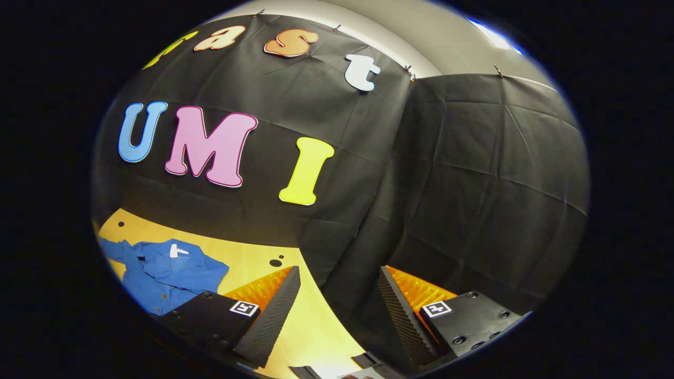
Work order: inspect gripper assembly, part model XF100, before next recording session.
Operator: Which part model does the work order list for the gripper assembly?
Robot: XF100
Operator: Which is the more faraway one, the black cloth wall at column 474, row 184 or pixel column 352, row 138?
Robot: Pixel column 352, row 138
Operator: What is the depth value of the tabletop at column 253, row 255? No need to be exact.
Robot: 26 inches
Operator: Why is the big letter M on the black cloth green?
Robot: The letter M is pink, not green.
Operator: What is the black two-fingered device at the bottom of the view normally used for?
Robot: Gripping and picking up objects
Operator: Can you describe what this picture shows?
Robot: A fisheye view shows a gripper's two fingers near a wooden-looking table with a blue garment on it, in front of black cloth with colorful letters.
